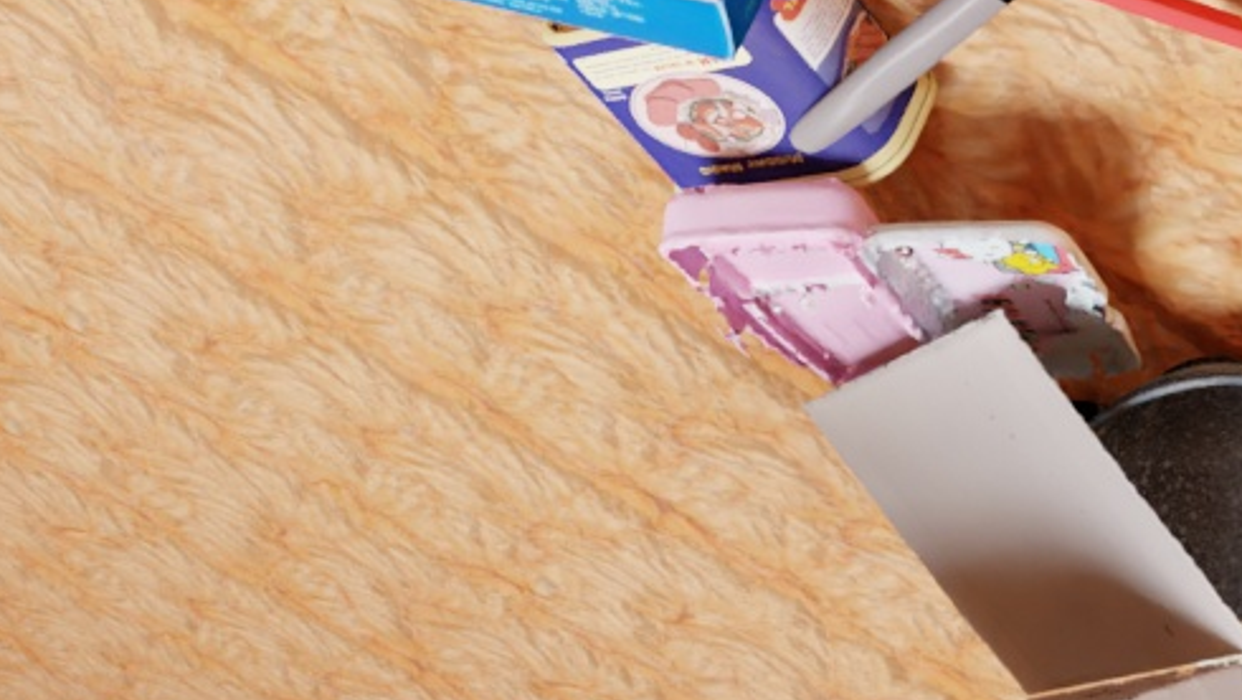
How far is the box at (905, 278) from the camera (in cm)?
88.4
